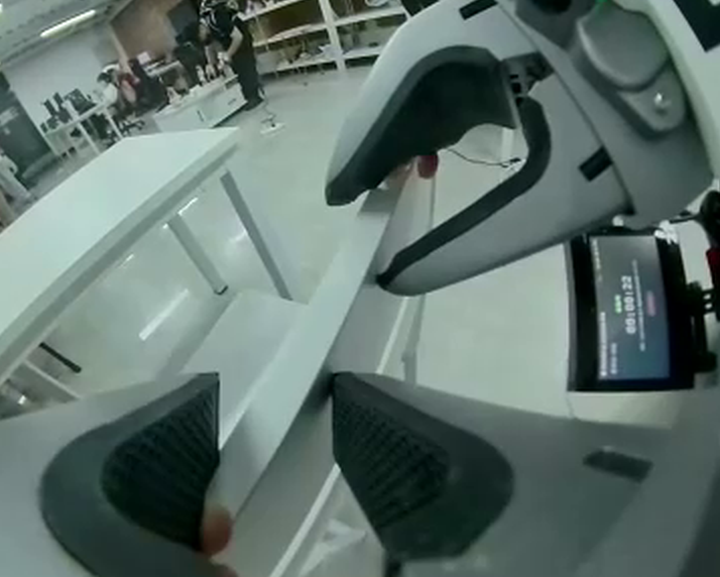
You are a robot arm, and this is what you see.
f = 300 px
pixel (424, 101) range from camera - 11.7 cm
pixel (190, 57) range from camera - 283.2 cm
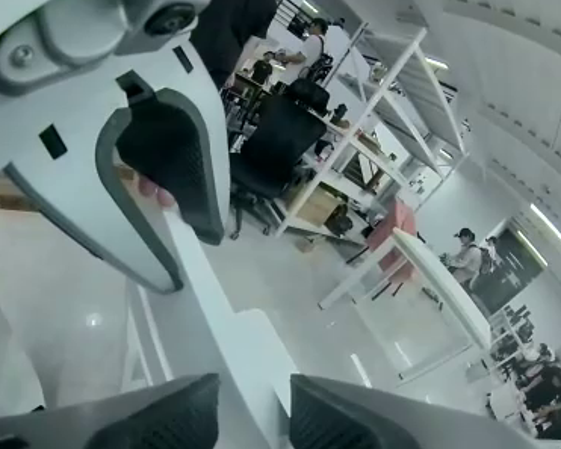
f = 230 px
pixel (412, 89) range from camera - 218.8 cm
pixel (415, 313) range from camera - 268.1 cm
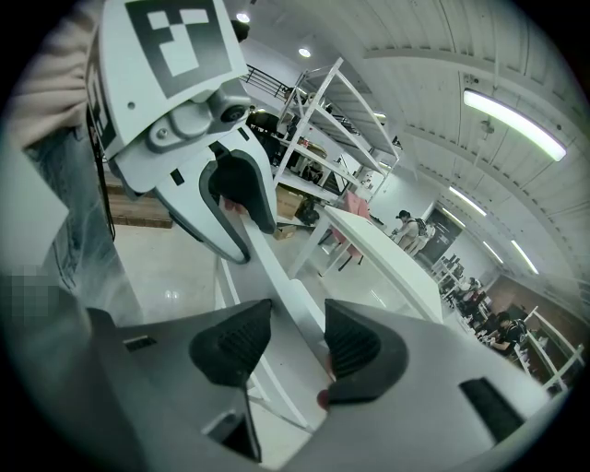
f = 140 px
pixel (421, 253) range from camera - 472.1 cm
pixel (185, 305) range from camera - 66.9 cm
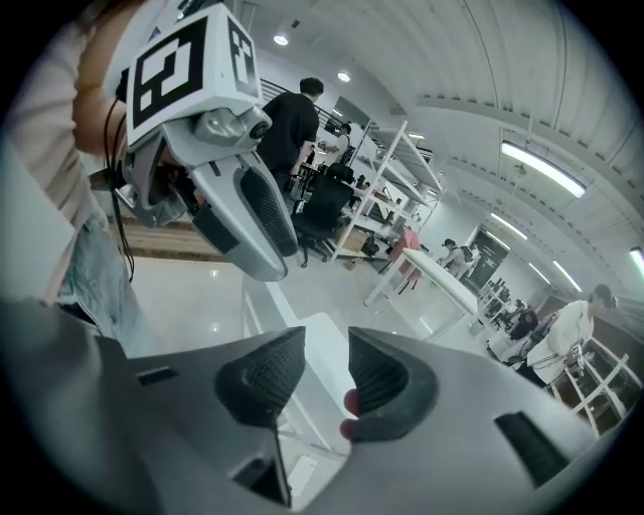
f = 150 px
pixel (338, 328) range from camera - 124.5 cm
pixel (433, 307) range from camera - 235.6 cm
